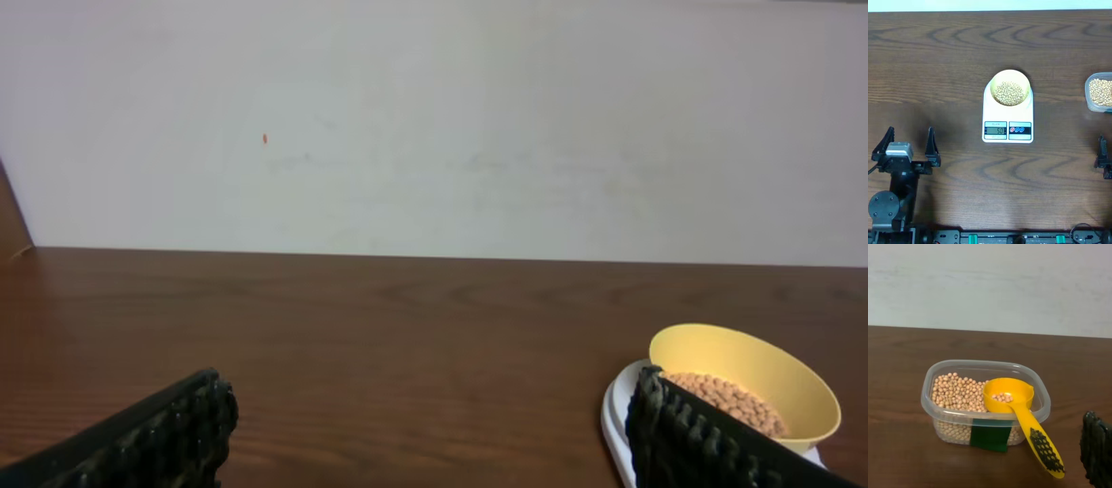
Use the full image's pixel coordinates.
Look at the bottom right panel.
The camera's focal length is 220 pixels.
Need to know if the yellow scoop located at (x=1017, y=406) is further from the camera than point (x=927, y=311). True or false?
false

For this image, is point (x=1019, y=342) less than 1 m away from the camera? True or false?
true

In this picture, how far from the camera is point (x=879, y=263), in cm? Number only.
50.0

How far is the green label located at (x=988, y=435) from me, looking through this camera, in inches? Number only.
10.5

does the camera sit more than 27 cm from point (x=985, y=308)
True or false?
true

